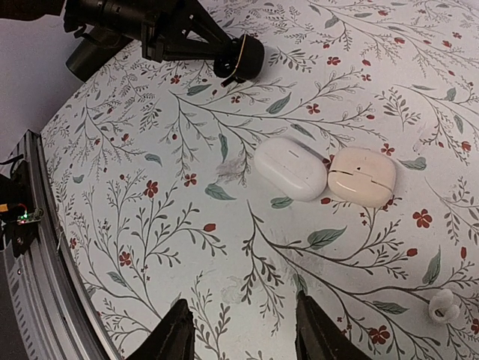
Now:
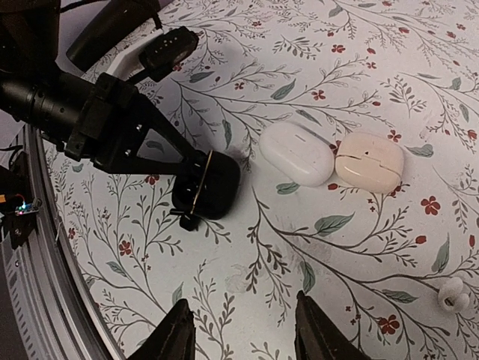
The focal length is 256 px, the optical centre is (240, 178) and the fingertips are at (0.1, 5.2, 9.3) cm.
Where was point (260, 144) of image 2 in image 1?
[255, 159]
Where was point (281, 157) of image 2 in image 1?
[275, 172]
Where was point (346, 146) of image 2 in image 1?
[338, 162]
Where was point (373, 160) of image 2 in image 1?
[364, 175]
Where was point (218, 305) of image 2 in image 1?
[214, 315]
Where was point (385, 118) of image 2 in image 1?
[378, 131]
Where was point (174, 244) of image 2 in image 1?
[172, 255]
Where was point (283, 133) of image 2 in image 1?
[277, 149]
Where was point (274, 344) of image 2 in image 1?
[268, 353]
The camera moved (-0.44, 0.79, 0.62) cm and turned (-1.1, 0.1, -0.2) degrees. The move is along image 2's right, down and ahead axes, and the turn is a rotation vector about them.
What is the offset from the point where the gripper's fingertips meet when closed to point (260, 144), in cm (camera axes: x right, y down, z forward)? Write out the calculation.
Match in image 1: (255, 159)
Lens distortion: small
With the camera's turn undone = (255, 159) rotated by (1.1, -0.1, 0.2) degrees = (255, 154)
Parallax in y = 154 - 144 = 10 px
Pixels from centre = 154 - 178 = -24 px
Depth = (focal length × move down - pixels from centre × move ahead) / parallax = (256 × 0.79 - (-24) × 0.62) / 10 = (202.24 - (-14.88)) / 10 = 217.12 / 10 = 21.7 cm
Right of the camera = (x - centre x) × depth / focal length = (260 - 240) × 21.7 / 256 = 1.7 cm
Down from the camera = (y - centre y) × depth / focal length = (144 - 178) × 21.7 / 256 = -2.9 cm
From the fingertips = (right, down, depth) - fingertips = (1.7, -2.9, 21.7) - (0.1, 5.2, 9.3) = (1.6, -8.1, 12.4) cm
If I closed now, would that point be between the fingertips? no
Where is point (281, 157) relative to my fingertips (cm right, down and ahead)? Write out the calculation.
Match in image 1: (275, 172)
Lens distortion: too large to triangulate
Depth ≈ 19.3 cm
Right of the camera = (x - centre x) × depth / focal length = (281 - 240) × 19.3 / 256 = 3.1 cm
Down from the camera = (y - centre y) × depth / focal length = (157 - 178) × 19.3 / 256 = -1.6 cm
From the fingertips = (right, down, depth) - fingertips = (3.1, -1.6, 19.3) - (0.1, 5.2, 9.3) = (3.0, -6.8, 10.0) cm
If I closed now, would that point be between the fingertips? no
